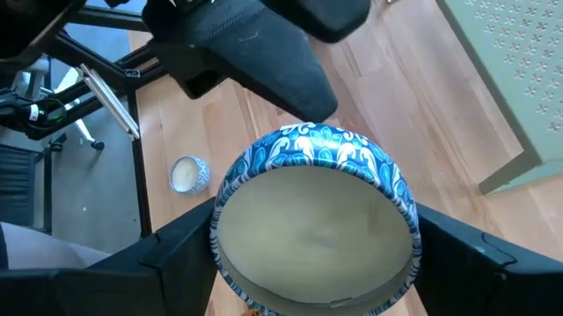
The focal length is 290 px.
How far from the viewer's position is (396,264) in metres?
0.09

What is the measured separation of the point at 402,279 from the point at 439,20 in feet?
1.47

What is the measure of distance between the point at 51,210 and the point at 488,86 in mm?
2374

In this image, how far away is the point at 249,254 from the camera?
99 mm

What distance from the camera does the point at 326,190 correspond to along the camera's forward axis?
0.09m

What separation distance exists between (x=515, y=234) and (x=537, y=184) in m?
0.07

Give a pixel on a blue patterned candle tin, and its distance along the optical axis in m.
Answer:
(318, 219), 0.094 m

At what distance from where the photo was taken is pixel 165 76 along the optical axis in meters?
0.57

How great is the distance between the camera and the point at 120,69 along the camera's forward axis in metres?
0.54

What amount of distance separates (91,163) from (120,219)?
0.46 metres

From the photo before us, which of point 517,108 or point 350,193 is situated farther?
point 517,108

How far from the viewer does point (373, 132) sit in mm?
409

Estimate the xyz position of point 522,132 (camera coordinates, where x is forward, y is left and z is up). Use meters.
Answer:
(0.220, -0.184, 0.021)

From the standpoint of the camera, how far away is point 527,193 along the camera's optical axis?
33.4cm

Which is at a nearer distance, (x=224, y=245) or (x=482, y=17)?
(x=224, y=245)

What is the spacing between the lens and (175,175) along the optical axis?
468mm

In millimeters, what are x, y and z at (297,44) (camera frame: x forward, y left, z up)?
(111, -4, 45)

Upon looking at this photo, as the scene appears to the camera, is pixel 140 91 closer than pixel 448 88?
No
